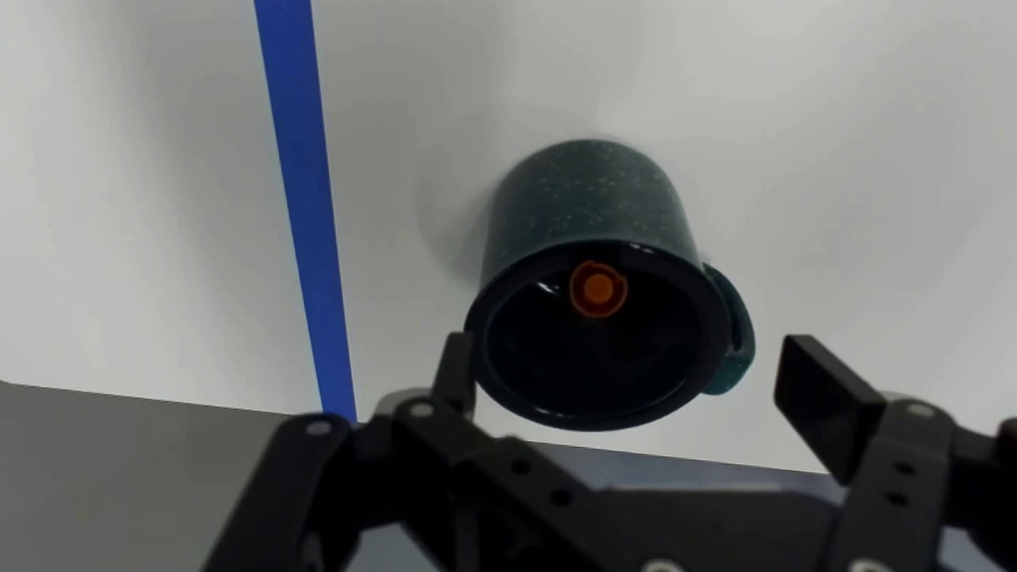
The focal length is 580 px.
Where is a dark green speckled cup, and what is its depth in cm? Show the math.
Position in the image: (588, 374)
Edges: (536, 154), (641, 423)
Size in the image = sqrt((641 - 536)^2 + (423 - 154)^2) = 289 px
True size ≈ 12.6 cm
Depth = focal length * true size / size in the image = 580 * 12.6 / 289 = 25.3 cm
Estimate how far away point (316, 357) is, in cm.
36.4
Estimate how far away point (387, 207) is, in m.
0.292
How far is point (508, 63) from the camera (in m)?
0.244
